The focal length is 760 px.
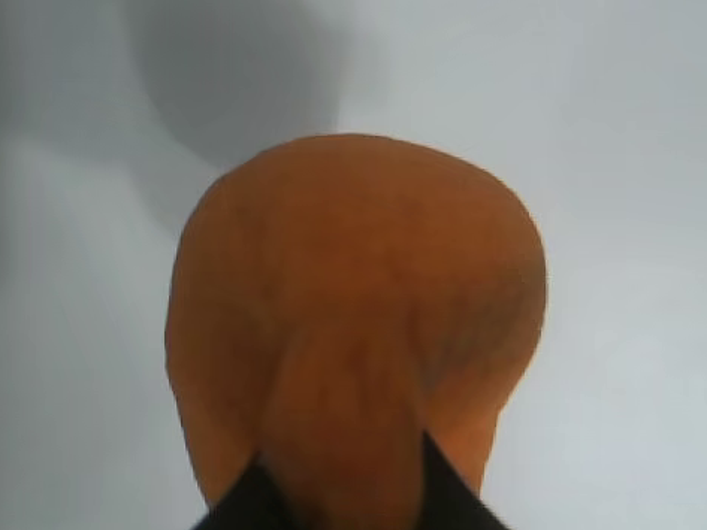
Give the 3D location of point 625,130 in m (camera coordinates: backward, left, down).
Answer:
(-0.277, -0.098, -0.048)

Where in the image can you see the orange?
(360, 290)

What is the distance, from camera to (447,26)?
0.905 ft

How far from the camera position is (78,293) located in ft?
0.986

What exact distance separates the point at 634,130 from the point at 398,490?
8.81 inches

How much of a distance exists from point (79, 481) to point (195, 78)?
16.6 cm

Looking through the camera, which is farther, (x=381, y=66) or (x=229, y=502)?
(x=381, y=66)

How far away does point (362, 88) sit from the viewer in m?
0.281

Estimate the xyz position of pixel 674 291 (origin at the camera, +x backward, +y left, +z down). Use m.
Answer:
(-0.284, -0.117, 0.010)

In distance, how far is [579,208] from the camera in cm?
28.2

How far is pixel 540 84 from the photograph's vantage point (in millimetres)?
277

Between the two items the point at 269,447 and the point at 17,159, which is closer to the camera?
the point at 269,447

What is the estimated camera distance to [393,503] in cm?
8.6

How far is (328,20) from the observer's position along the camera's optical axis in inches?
10.96

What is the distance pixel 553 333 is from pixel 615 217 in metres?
0.048

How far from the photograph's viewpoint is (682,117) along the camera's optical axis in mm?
275

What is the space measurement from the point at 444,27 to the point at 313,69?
0.050m
